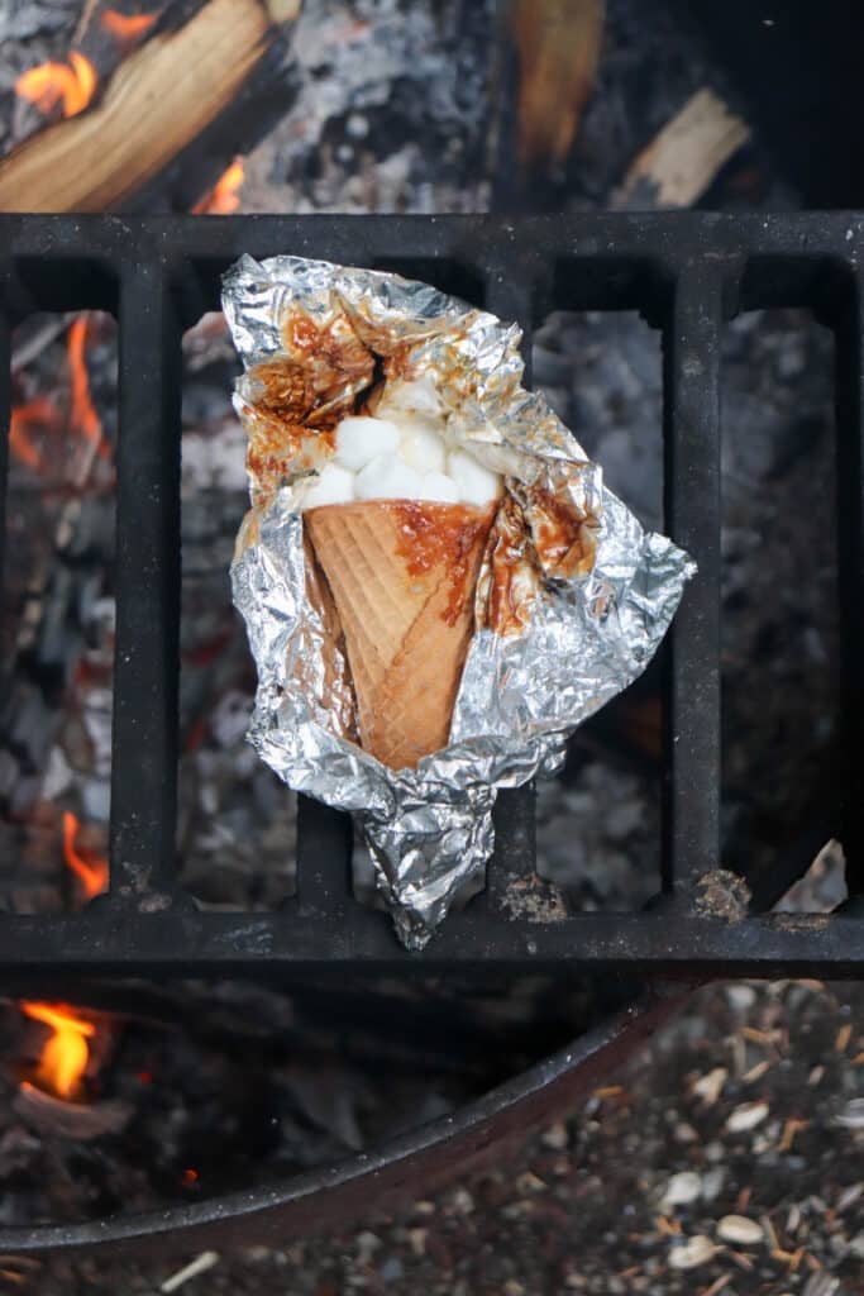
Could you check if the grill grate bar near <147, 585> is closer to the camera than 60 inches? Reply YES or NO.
YES
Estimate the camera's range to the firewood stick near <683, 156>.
That's 43.0 inches.
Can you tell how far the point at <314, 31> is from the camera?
About 42.9 inches.
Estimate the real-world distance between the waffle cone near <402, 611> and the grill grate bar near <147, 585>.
Best guess: 4.8 inches.
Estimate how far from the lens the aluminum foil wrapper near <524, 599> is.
Roughly 32.8 inches from the viewpoint.
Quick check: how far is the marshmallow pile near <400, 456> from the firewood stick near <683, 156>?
14.0 inches or so.
